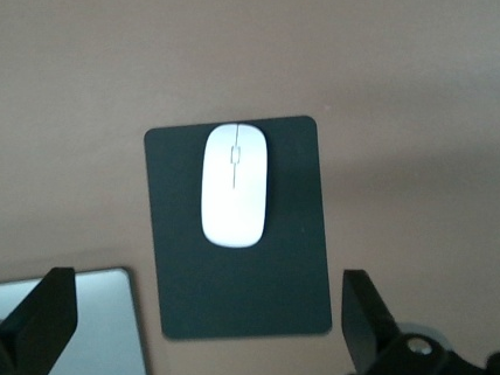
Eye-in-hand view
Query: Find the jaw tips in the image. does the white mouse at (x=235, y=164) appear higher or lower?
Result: Higher
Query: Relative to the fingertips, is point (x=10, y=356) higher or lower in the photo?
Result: Lower
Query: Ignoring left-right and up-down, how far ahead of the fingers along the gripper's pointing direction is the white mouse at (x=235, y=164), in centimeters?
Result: Roughly 23.3 centimeters
